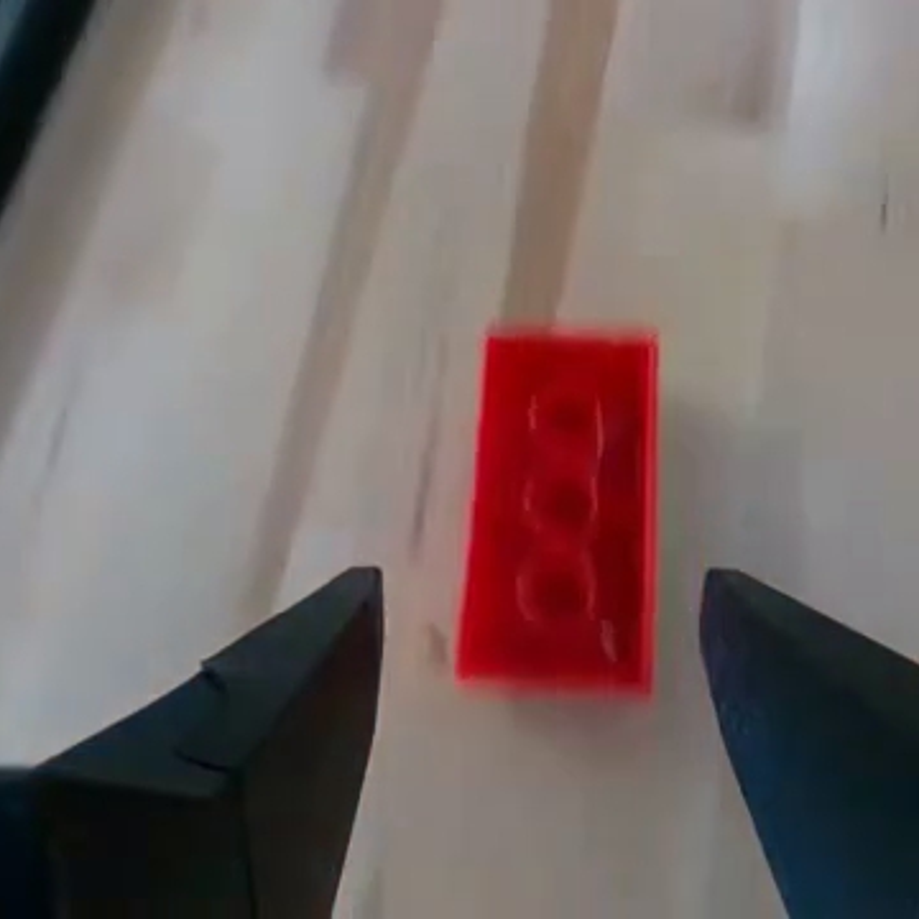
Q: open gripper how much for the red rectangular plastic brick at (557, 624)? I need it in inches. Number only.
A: 1.2
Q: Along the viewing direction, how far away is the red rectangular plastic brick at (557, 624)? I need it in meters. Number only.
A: 0.137
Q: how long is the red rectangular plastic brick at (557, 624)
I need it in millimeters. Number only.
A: 63
